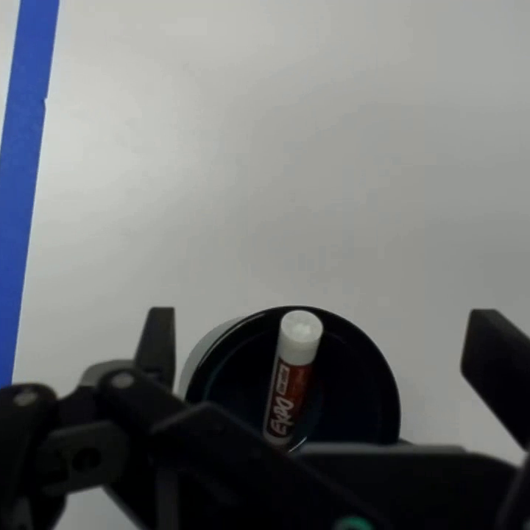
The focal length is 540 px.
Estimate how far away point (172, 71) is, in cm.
34.8
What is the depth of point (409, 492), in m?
0.086
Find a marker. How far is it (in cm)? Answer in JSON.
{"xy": [302, 328], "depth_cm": 23.9}
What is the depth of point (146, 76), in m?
0.345
